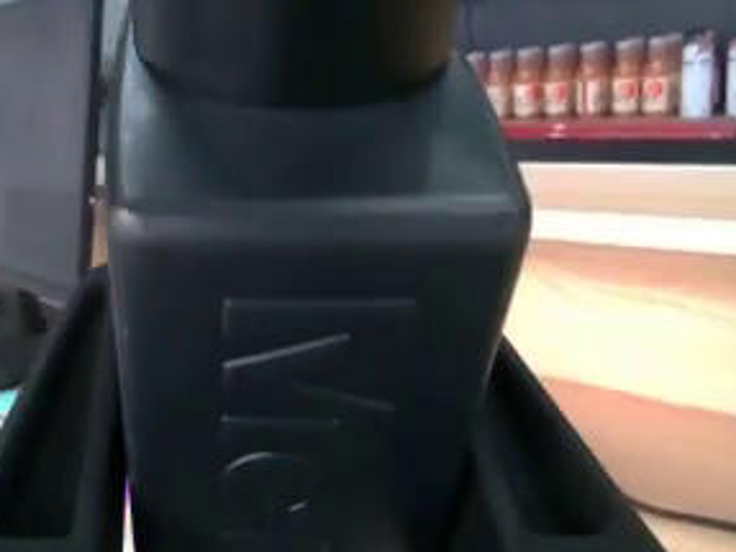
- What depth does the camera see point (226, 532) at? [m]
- Approx. 0.086 metres
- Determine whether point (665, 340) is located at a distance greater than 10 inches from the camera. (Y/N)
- Y
